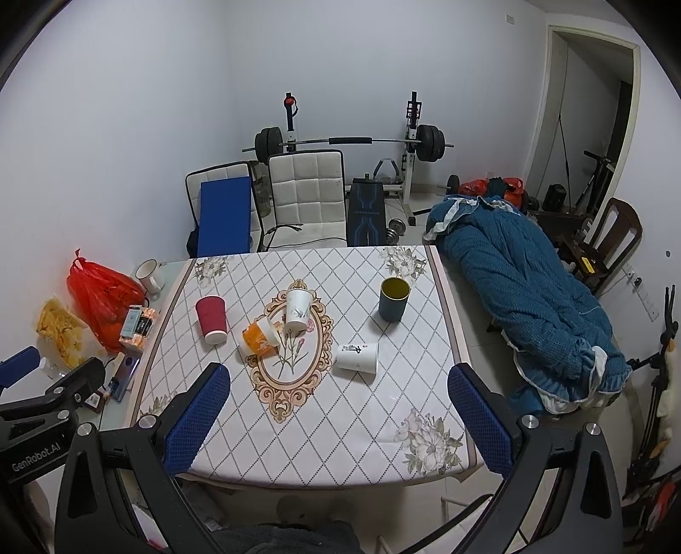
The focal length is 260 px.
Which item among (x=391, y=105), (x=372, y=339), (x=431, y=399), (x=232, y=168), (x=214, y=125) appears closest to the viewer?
(x=431, y=399)

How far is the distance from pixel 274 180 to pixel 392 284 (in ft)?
3.253

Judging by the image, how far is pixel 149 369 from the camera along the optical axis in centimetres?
57.4

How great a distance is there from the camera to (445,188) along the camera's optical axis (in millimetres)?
2458

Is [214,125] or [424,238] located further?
[424,238]

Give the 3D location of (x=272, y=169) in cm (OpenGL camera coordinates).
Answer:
(-34.6, 62.7, -124.6)

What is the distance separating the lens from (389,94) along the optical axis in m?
1.728

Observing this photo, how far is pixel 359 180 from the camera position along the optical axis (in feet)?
7.246

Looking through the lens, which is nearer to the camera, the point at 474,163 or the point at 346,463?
the point at 346,463

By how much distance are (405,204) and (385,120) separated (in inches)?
31.54

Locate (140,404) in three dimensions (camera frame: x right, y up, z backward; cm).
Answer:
(-52.7, -30.7, -50.2)

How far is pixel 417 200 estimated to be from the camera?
240.7cm

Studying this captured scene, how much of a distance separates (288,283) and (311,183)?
0.776 m

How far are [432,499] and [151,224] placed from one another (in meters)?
1.786

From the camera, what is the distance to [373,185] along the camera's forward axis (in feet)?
7.118

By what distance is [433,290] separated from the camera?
728 millimetres

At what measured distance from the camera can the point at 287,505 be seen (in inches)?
33.07

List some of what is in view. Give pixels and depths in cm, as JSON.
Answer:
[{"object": "dark blue cup", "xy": [394, 299], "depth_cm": 63.7}, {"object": "white floral cup", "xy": [297, 308], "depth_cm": 63.1}, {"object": "blue quilt", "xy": [528, 307], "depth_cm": 101.6}, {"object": "orange cup", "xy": [259, 336], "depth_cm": 57.1}, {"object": "red ribbed cup", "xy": [211, 320], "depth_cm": 60.6}]
